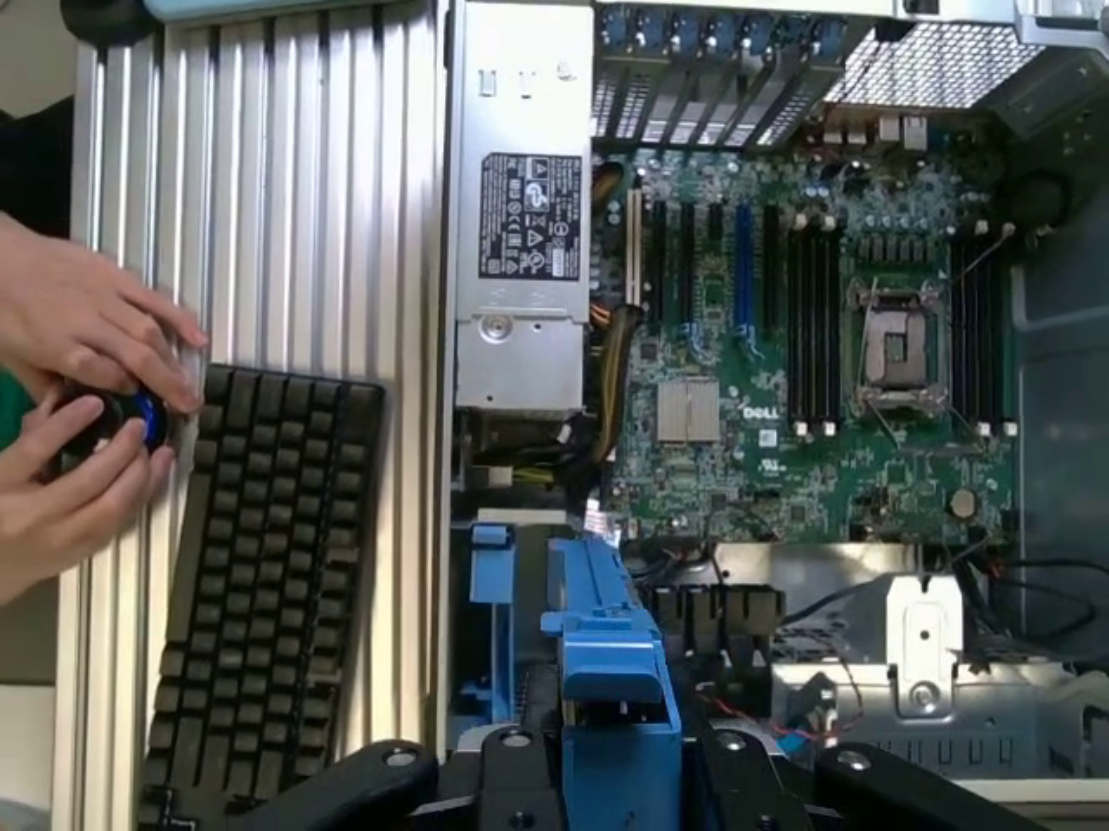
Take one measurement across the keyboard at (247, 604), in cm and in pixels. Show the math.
Physical size ≈ 12.2 cm
Endpoints: (172, 593), (350, 621)
Apparent size = √((350 − 172)² + (621 − 593)²) = 180 px
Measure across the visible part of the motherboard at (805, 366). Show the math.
Physical size ≈ 28.8 cm
Endpoints: (805, 151), (805, 541)
Apparent size = 541 − 151 = 390 px
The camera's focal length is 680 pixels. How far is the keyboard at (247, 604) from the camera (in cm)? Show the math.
Depth = focal length × physical size / apparent size = 680 × 12.2 / 180 = 46.1 cm
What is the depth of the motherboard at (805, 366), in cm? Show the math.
Depth = focal length × physical size / apparent size = 680 × 28.8 / 390 = 50.2 cm
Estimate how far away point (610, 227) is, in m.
0.49
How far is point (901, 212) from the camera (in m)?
0.51
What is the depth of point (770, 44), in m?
0.38
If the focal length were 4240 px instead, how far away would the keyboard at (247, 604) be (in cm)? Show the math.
Depth = focal length × physical size / apparent size = 4240 × 12.2 / 180 = 287.4 cm
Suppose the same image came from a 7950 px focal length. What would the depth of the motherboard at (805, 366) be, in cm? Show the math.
Depth = focal length × physical size / apparent size = 7950 × 28.8 / 390 = 587.1 cm
